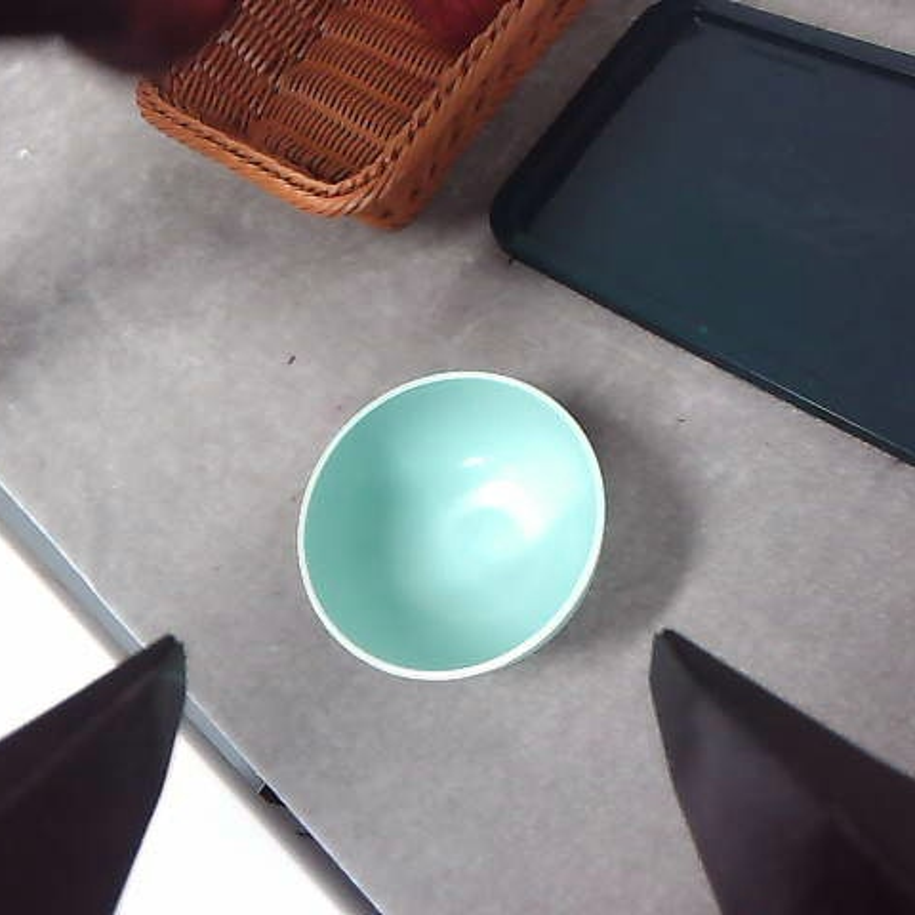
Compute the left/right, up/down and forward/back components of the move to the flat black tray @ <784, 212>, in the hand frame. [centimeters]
16 to the right; 4 up; 28 forward
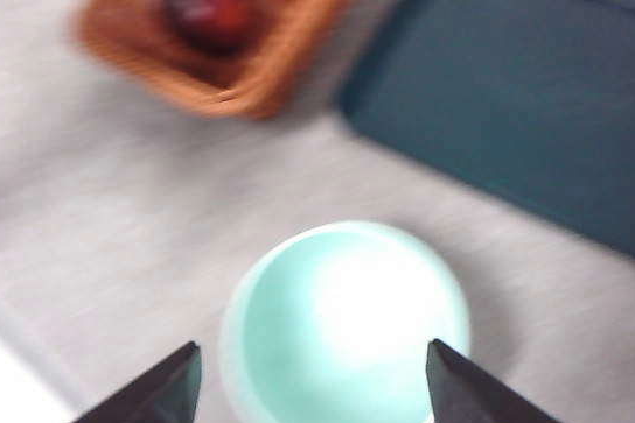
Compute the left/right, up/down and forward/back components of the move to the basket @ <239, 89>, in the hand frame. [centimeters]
5 to the left; 4 up; 23 forward
